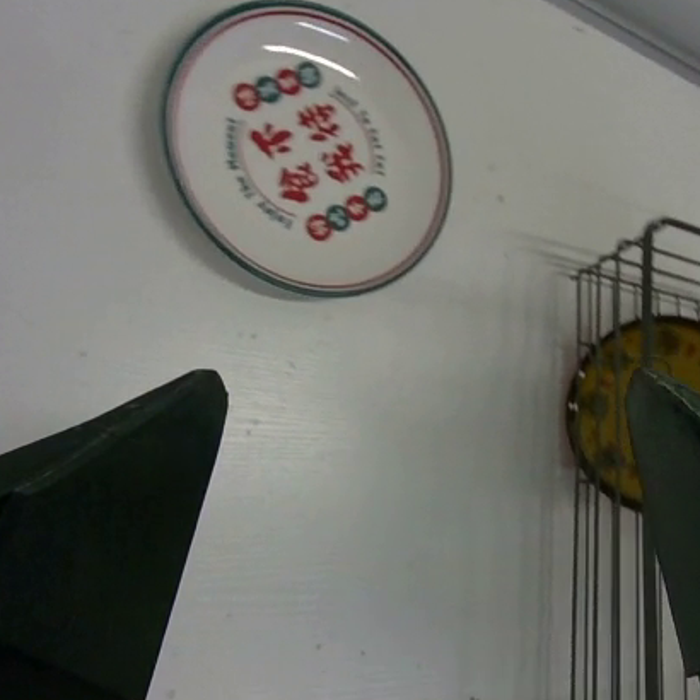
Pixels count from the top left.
Estimate the left/right move needed to align the gripper with the yellow plate at (x=694, y=352).
Answer:
right by 192 mm
Is the gripper going to be short of the round white red-lettered plate at (x=308, y=149) even after moving 190 mm in the direction it points? Return a boolean.
Answer:
true
Which way should I jog the tool to line it up with the round white red-lettered plate at (x=308, y=149), left or right?
Answer:
left
Question for the scene: gripper goes 300 mm ahead in its facing direction — is the yellow plate at (x=694, y=352) still beyond it? Return a boolean.
Answer:
false
